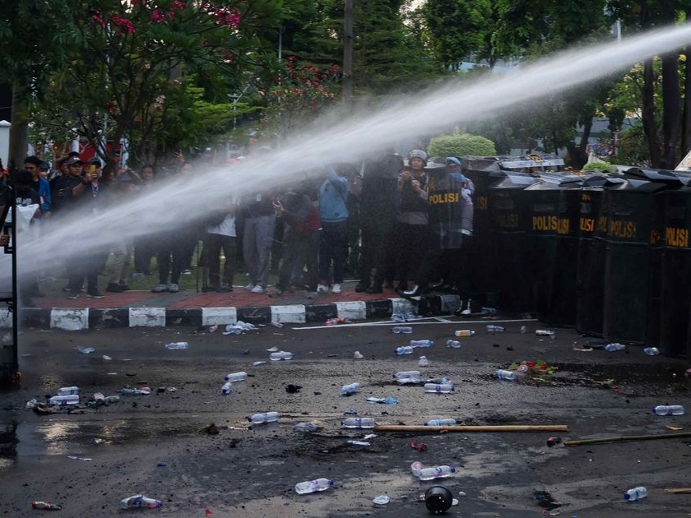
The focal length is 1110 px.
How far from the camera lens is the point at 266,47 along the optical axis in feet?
52.6

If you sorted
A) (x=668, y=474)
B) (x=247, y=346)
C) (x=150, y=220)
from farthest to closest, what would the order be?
(x=150, y=220) → (x=247, y=346) → (x=668, y=474)

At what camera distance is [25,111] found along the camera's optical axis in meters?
16.6

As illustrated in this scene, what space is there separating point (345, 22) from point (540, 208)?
11502mm

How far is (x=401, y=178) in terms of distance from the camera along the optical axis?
1362 cm

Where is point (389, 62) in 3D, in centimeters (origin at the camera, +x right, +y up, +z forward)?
(116, 518, 2940)

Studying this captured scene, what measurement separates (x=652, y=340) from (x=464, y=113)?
12.5 ft

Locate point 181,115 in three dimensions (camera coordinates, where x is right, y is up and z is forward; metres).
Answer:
(-2.46, 2.15, 16.66)

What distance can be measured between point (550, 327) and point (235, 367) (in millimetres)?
3870

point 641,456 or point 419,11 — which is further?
point 419,11

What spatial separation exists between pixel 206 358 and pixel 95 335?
6.57ft

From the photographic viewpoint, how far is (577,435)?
706 cm

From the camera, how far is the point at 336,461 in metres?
6.45

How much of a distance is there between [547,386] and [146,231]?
22.4 ft

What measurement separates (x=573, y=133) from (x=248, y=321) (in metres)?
28.8

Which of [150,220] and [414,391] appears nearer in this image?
[414,391]

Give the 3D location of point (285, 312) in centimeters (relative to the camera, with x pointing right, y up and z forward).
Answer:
(-68, -61, 1268)

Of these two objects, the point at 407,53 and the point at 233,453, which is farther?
the point at 407,53

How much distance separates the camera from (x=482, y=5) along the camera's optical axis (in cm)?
4115

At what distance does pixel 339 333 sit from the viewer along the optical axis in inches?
462

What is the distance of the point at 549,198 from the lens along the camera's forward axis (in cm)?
1204

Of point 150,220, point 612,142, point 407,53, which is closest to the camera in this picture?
point 150,220

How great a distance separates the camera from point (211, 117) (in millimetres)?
17772
